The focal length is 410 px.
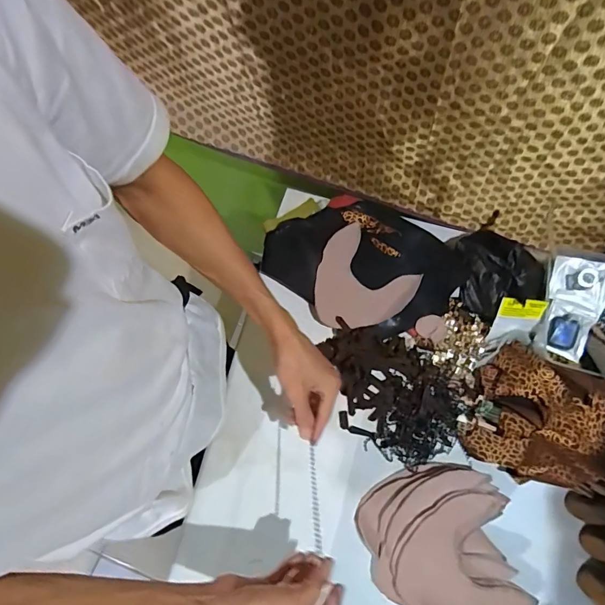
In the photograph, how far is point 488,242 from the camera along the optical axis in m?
0.664

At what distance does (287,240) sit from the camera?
69.8 cm

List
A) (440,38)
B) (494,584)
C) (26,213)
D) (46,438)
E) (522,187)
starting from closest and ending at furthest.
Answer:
(26,213), (46,438), (440,38), (494,584), (522,187)

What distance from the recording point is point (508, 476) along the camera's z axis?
2.092ft

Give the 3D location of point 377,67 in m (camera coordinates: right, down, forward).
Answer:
(0.106, -0.334, 0.586)

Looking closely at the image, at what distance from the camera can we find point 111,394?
316 mm

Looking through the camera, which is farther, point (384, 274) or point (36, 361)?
point (384, 274)

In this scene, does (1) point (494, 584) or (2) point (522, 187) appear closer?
(1) point (494, 584)

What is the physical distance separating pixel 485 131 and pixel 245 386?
0.539 metres

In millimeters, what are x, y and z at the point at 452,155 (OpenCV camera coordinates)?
(253, -248, 698)

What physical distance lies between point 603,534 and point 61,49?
83.1cm

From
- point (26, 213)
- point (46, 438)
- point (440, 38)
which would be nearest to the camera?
point (26, 213)

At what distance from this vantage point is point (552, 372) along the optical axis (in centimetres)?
60.6

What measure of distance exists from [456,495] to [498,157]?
52.7cm

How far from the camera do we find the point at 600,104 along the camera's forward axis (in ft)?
1.707

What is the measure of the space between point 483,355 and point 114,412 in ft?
1.769

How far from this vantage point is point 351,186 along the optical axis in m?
0.857

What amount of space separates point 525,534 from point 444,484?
0.149 m

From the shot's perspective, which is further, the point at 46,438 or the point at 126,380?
the point at 126,380

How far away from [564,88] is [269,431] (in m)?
0.618

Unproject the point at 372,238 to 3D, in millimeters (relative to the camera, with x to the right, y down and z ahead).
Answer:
(122, -112, 723)

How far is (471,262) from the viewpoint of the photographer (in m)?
0.655

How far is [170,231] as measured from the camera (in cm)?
44.9
